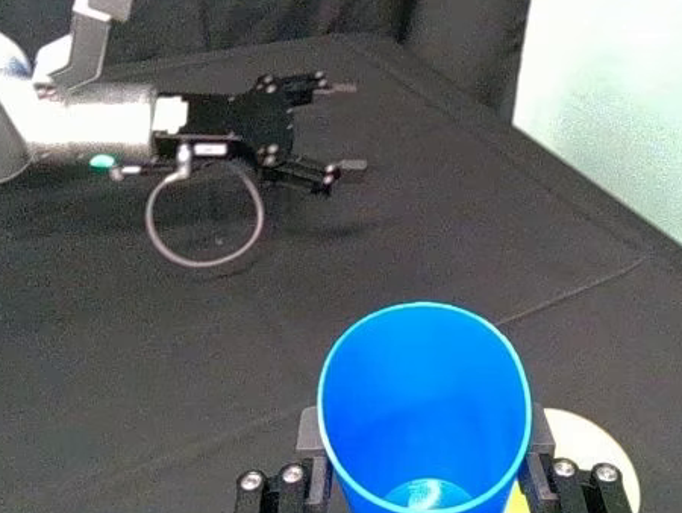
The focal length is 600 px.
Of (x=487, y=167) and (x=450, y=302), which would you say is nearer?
(x=450, y=302)

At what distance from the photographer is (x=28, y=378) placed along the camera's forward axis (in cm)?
39.8

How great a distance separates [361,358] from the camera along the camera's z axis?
183 mm

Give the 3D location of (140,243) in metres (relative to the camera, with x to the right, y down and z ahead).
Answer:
(-0.164, -0.011, 0.503)

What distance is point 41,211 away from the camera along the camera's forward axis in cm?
53.8

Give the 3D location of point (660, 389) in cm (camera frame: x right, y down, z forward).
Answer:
(21.1, 8.8, 37.9)

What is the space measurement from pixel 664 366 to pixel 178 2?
69.6cm

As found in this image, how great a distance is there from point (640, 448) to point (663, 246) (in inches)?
8.41

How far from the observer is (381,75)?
2.506ft

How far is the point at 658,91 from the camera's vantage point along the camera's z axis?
0.77m

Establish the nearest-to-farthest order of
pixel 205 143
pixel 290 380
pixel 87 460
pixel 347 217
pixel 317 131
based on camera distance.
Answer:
pixel 87 460 < pixel 290 380 < pixel 205 143 < pixel 347 217 < pixel 317 131

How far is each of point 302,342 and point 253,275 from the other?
81 millimetres

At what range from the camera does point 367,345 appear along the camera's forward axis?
18.2 centimetres

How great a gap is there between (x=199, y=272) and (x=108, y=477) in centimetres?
17.4

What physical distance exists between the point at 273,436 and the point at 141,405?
0.09 metres

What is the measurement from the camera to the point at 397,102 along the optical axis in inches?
27.78

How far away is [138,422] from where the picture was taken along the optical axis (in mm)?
370

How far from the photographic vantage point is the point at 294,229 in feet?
1.69

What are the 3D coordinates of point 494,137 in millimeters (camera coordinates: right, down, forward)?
(168, -130, 640)

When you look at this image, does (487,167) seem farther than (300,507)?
Yes

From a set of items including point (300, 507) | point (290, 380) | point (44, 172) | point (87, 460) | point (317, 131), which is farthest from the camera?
point (317, 131)

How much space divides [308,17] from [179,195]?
41.1 cm

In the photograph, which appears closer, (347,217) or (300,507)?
(300,507)
